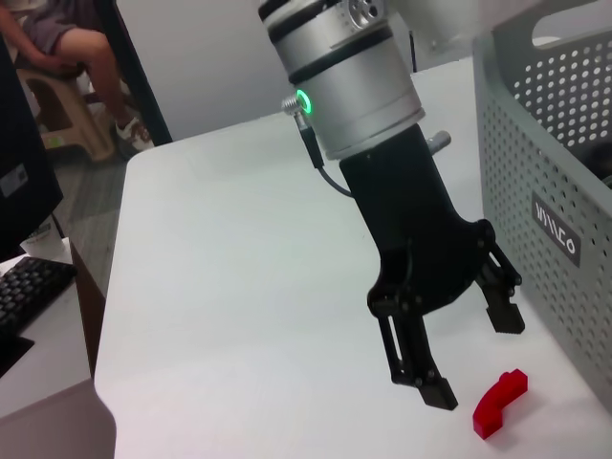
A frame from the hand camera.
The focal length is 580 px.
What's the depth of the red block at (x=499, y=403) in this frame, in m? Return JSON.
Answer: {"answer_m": 0.377}
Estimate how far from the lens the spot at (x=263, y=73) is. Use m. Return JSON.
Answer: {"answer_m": 0.863}
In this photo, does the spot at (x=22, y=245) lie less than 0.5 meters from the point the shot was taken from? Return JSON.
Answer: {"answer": false}
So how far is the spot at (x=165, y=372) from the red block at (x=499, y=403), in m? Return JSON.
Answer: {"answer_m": 0.255}
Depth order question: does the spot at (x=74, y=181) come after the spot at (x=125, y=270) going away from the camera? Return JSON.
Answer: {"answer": true}
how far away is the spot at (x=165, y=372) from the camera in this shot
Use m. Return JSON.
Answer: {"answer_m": 0.467}
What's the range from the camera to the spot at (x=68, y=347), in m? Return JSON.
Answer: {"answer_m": 0.835}
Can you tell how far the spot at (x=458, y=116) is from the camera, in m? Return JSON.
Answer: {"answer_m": 0.668}
